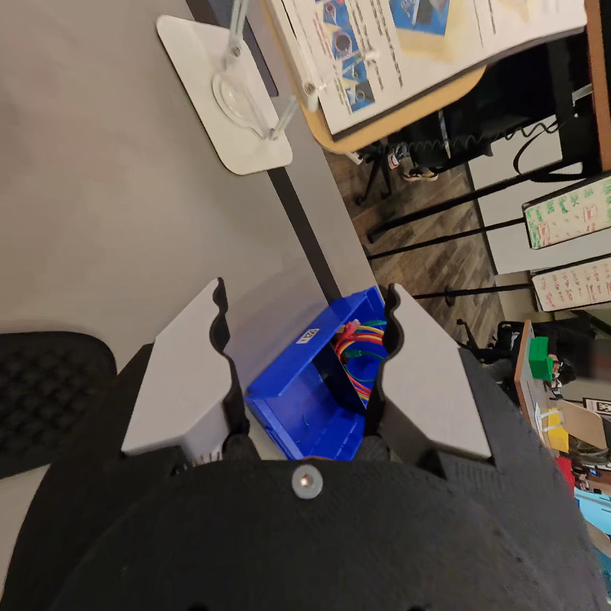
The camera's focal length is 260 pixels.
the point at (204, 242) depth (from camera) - 38.2 centimetres.
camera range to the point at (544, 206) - 103.9 centimetres.
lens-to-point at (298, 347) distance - 43.0 centimetres.
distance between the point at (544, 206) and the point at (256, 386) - 133.7 centimetres.
